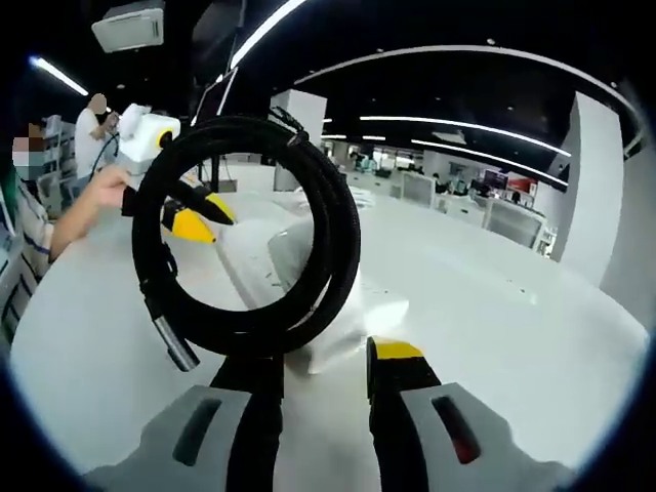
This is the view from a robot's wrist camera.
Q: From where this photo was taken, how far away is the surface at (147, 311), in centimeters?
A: approx. 13 centimeters
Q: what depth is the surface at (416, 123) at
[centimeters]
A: approx. 402 centimeters
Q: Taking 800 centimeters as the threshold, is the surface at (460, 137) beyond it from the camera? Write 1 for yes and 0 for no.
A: 0
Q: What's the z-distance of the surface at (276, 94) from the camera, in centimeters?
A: approx. 422 centimeters
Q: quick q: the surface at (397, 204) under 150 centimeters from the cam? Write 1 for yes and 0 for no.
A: 1
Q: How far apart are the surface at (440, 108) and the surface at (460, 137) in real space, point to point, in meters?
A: approx. 1.00 meters
